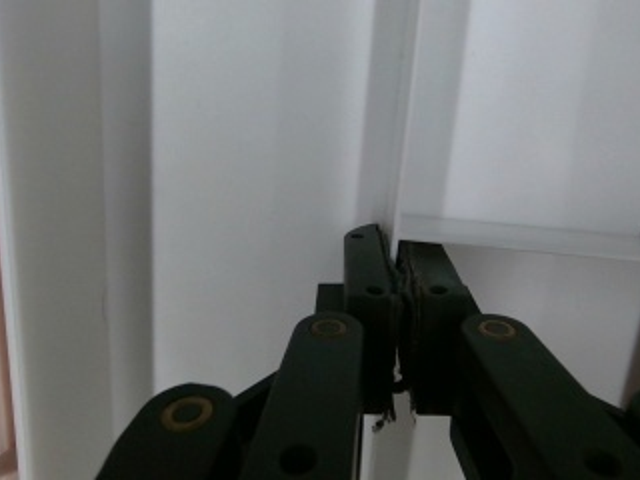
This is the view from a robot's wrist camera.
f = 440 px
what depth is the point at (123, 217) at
17.1 cm
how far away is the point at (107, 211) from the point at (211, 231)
4.0 cm
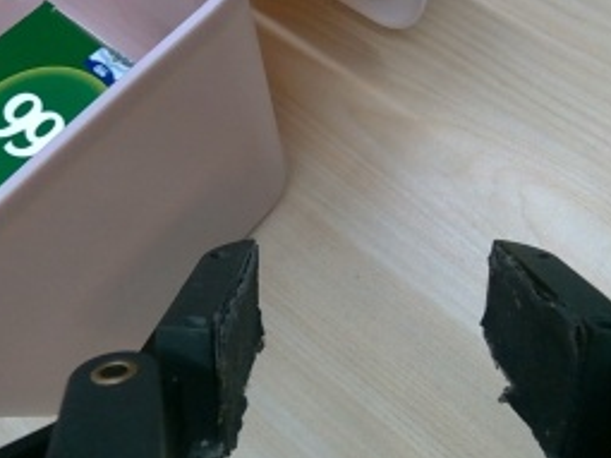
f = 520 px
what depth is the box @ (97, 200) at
13.2 cm
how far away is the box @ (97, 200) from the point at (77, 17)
20.3 cm
